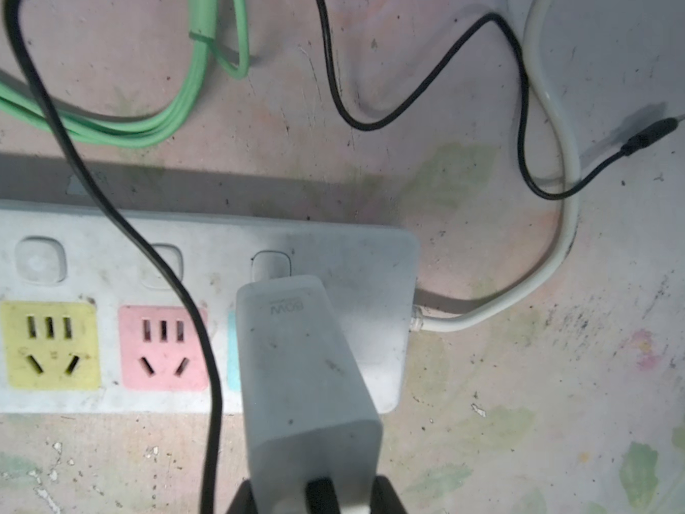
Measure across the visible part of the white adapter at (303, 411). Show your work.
True size ≈ 3.0 cm
Edge pixels: (244, 417), (373, 405)
Size in the image = sqrt((373 - 244)^2 + (417 - 405)^2) = 130 px
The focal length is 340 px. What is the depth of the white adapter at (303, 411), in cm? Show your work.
Distance = focal length * true size / size in the image = 340 * 3.0 / 130 = 7.8 cm
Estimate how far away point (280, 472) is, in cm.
7.8
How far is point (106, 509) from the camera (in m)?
0.186
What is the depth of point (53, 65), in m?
0.138
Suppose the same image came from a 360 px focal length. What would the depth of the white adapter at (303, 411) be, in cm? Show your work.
Distance = focal length * true size / size in the image = 360 * 3.0 / 130 = 8.3 cm
